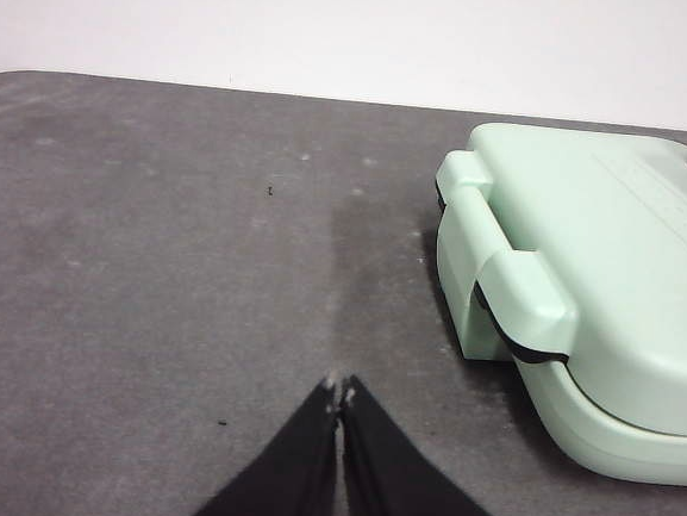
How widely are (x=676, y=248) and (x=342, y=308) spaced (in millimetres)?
178

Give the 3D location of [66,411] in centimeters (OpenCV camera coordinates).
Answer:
(-12.7, 7.1, 24.8)

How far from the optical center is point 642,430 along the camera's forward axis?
0.659ft

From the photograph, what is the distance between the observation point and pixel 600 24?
0.663 m

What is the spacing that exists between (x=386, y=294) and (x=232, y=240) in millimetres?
118

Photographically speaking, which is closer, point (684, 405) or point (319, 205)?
point (684, 405)

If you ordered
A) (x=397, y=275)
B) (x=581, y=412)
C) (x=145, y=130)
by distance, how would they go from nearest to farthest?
(x=581, y=412)
(x=397, y=275)
(x=145, y=130)

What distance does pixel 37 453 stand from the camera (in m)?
0.228

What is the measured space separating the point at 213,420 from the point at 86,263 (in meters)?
0.153

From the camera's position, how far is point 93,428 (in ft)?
0.793

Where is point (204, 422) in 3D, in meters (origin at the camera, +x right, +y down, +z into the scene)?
(-0.065, 0.077, 0.251)

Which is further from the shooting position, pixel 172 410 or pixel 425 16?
pixel 425 16

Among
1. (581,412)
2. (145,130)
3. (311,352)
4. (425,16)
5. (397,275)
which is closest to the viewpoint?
(581,412)

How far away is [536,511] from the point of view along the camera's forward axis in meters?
0.232

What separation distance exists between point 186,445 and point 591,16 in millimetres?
670

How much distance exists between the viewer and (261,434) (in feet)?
0.819

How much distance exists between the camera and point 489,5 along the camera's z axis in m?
0.645

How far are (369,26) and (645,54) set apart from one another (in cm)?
34.9

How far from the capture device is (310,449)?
3.40 inches

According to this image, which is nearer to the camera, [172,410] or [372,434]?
[372,434]

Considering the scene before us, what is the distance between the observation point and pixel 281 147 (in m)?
0.538

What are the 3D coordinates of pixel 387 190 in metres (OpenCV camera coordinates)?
(0.039, -0.061, 0.483)

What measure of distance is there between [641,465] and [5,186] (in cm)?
44.4
